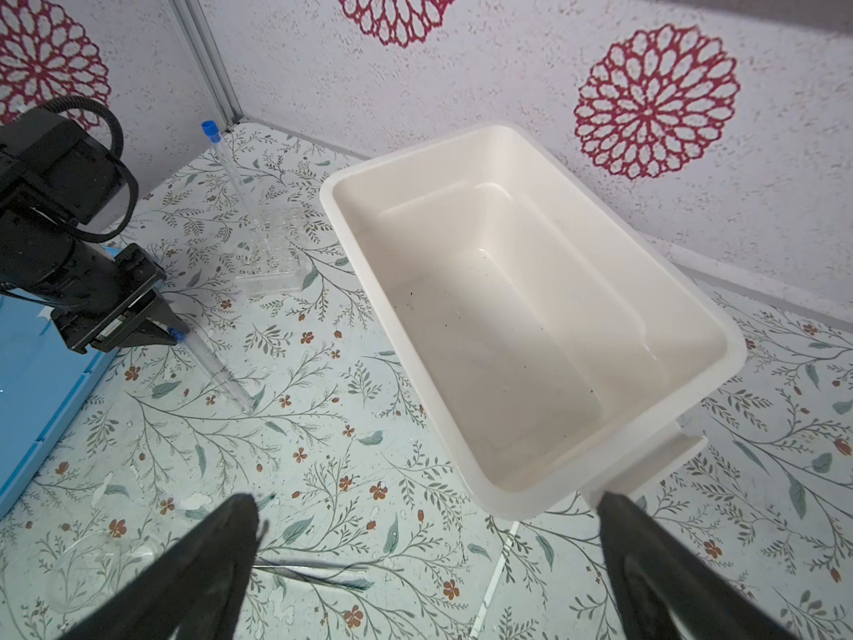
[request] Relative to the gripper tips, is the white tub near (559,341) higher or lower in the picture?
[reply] higher
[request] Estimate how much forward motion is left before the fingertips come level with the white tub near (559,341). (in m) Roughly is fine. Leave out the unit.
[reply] 0.32
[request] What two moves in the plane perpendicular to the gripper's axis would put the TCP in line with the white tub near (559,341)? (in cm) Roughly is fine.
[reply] right 17 / down 15
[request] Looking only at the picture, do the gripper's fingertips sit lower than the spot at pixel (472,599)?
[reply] no
